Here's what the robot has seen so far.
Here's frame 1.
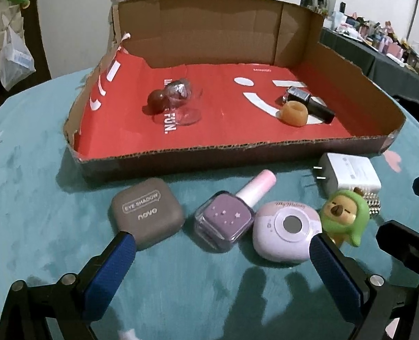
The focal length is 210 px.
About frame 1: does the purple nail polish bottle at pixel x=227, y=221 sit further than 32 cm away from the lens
No

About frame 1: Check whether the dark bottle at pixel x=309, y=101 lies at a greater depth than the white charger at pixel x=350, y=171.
Yes

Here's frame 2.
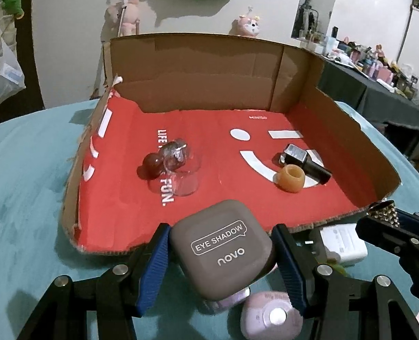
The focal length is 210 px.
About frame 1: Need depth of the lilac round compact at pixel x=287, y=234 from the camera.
12.8 cm

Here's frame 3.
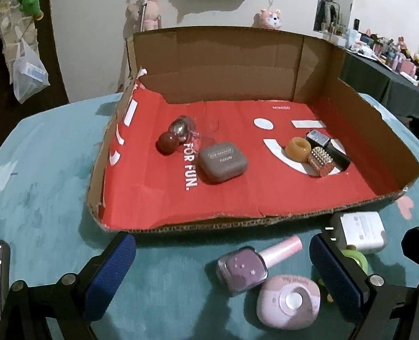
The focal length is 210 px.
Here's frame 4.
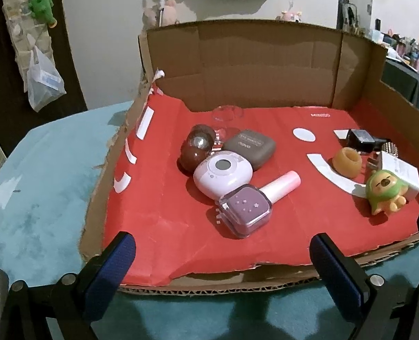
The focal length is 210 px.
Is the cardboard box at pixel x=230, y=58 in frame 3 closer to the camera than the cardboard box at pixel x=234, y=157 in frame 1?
No

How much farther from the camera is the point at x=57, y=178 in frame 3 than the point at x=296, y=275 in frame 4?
12.8 cm

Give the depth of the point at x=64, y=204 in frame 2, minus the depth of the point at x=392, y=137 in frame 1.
-5.2 cm

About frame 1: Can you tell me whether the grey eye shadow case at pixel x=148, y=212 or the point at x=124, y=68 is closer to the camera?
The grey eye shadow case at pixel x=148, y=212

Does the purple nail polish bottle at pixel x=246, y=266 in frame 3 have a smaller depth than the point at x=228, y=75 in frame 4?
Yes

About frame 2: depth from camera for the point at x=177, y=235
10.4 cm

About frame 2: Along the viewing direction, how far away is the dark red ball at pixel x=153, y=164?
22.9 cm

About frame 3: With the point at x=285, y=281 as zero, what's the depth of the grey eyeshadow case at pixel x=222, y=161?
9.1 cm

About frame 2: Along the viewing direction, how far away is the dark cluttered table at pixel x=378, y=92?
79.1 cm

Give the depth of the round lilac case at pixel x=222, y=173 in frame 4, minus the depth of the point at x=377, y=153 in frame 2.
-4.2 cm

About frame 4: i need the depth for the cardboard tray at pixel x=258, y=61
26.5 cm

